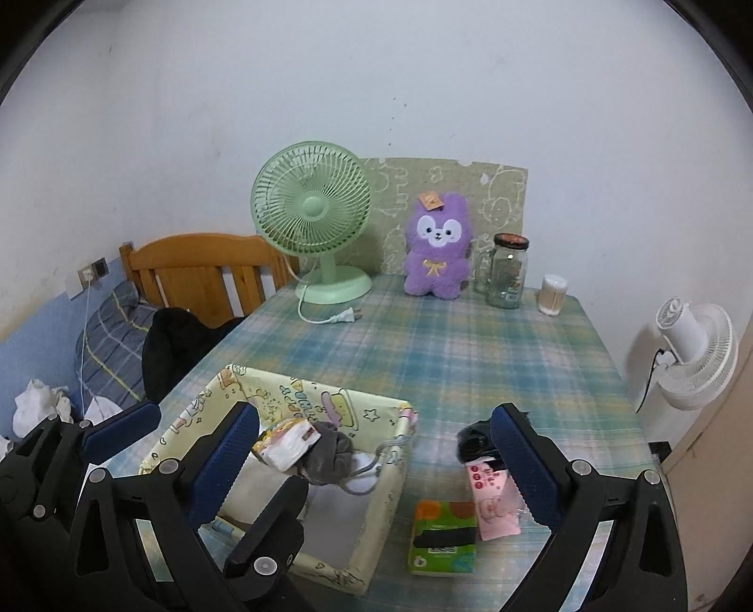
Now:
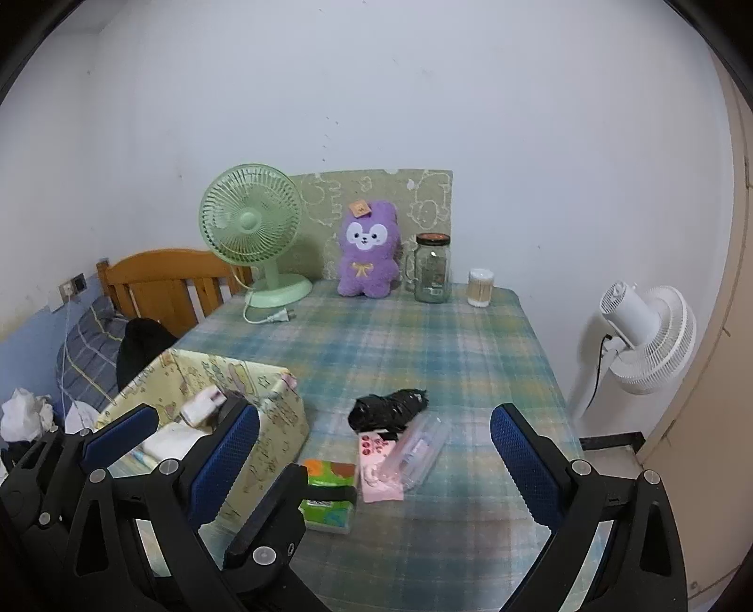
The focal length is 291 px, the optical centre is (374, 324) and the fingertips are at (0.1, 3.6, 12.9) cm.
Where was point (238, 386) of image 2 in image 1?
[331, 417]
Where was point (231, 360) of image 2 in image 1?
[325, 388]
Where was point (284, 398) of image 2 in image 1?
[408, 439]
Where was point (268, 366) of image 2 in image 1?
[377, 397]
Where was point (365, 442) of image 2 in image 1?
[475, 473]
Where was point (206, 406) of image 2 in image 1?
[298, 448]
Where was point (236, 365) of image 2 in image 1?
[333, 394]
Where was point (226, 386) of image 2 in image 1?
[312, 416]
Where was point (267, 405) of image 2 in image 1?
[396, 453]
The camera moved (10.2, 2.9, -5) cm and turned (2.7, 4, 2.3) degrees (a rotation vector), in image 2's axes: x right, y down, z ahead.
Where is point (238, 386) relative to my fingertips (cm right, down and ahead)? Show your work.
In image 1: (331, 417)
Lens distortion: too large to triangulate
Depth: about 30.3 cm
Right of the camera: about -15.7 cm
Down from the camera: about 7.2 cm
Offset = (right, down, depth) - fingertips = (-15.7, 7.2, 30.3) - (0.1, 3.6, 12.9) = (-15.8, 3.6, 17.4) cm
Between the fingers? no
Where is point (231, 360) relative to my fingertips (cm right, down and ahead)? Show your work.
In image 1: (325, 388)
Lens distortion: too large to triangulate
Depth: about 29.4 cm
Right of the camera: about -15.9 cm
Down from the camera: about 4.0 cm
Offset = (right, down, depth) - fingertips = (-15.9, 4.0, 29.4) - (0.1, 3.6, 12.9) = (-16.0, 0.4, 16.5) cm
Between the fingers? no
